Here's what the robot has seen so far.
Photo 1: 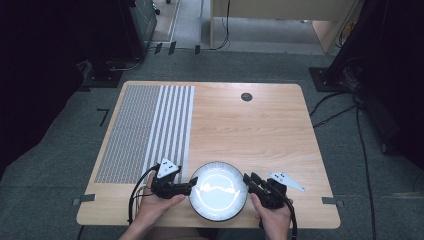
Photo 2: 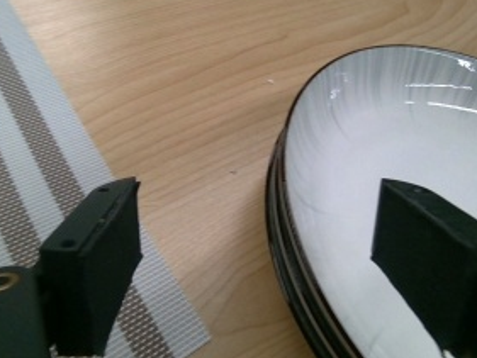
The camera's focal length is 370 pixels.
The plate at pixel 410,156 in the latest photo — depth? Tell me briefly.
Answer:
0.184 m.
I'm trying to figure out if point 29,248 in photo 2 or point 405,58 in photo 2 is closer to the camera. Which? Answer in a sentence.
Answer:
Point 29,248 in photo 2 is the nearer one.
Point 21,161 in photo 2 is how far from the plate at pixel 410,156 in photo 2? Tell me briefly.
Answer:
Straight line: 0.181 m.
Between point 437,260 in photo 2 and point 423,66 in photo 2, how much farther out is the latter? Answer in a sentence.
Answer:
It's 0.112 m farther away.
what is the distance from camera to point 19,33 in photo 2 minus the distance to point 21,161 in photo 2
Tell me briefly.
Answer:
By about 0.042 m.
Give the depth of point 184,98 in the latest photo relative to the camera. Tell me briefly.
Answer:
About 0.198 m.
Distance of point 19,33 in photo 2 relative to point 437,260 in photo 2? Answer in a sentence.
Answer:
They're about 0.224 m apart.
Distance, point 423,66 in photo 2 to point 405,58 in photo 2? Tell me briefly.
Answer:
0.012 m or so.
